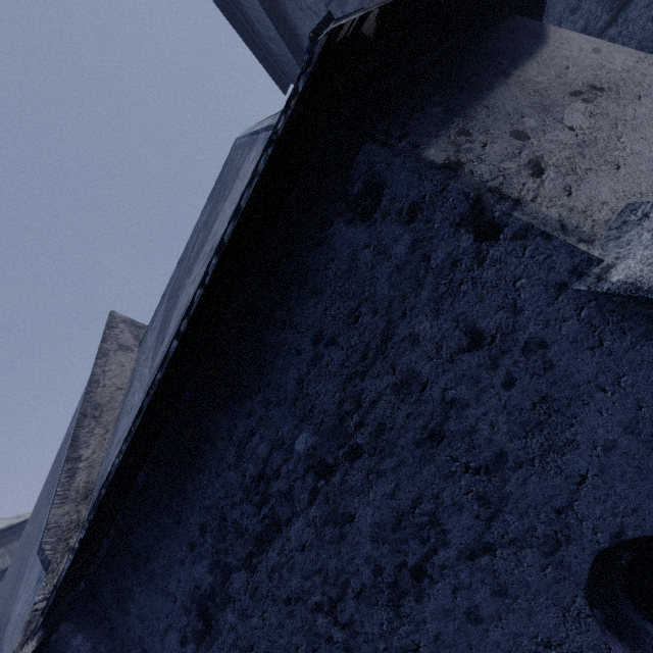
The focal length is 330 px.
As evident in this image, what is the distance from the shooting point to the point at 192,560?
3.35 metres

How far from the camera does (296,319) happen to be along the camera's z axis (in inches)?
111

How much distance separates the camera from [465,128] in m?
2.66

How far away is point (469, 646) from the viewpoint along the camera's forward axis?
232cm

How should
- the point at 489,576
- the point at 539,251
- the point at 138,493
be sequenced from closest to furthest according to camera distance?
the point at 539,251 < the point at 489,576 < the point at 138,493

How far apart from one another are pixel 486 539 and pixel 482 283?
1776 mm

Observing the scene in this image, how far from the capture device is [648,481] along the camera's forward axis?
1919 millimetres

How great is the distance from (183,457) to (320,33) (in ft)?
12.2

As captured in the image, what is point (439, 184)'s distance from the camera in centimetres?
233

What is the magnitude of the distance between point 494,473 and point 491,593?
0.84 m

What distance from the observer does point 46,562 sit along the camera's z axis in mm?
4121

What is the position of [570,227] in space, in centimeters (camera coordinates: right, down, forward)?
(158, -64, 211)

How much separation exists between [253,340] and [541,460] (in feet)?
7.75

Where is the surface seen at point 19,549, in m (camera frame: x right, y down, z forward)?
(-9.54, 6.93, 10.16)

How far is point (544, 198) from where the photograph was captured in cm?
225

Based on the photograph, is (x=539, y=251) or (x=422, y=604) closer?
(x=539, y=251)

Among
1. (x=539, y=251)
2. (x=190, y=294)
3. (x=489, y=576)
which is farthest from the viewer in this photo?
(x=190, y=294)

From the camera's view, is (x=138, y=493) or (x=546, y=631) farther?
(x=138, y=493)

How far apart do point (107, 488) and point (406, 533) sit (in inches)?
105

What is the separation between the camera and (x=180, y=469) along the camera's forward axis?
133 inches

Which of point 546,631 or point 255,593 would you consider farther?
point 255,593

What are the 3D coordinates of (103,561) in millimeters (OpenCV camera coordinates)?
(-2673, 2819, 3914)

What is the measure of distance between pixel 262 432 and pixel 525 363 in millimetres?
2188
